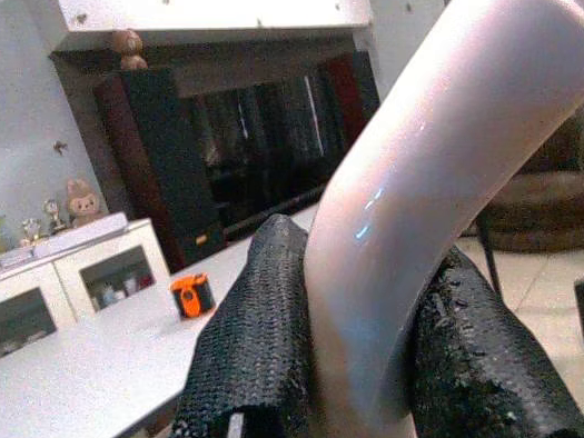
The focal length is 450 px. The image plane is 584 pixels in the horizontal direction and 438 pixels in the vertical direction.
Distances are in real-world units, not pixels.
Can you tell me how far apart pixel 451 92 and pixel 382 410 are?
0.05 meters

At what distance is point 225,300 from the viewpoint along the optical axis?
0.231 ft

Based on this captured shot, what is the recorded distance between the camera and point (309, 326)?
2.68 inches

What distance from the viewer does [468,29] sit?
0.06 m

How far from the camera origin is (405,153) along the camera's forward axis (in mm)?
65

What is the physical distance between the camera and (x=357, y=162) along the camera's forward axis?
70 mm

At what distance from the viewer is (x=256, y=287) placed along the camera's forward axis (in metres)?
0.07

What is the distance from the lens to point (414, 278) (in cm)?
6.7

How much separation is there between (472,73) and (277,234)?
4.2 cm

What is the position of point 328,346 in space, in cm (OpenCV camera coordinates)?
(0.6, 2.0, 7.0)

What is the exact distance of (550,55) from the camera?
5.9cm

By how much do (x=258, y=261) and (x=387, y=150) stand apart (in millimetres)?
28

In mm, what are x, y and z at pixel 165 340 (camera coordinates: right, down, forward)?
(-246, 237, 894)

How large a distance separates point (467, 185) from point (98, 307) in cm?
154.6

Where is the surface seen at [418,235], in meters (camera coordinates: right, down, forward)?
(0.019, 0.002, 0.066)

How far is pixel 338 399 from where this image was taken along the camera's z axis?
7.2 centimetres
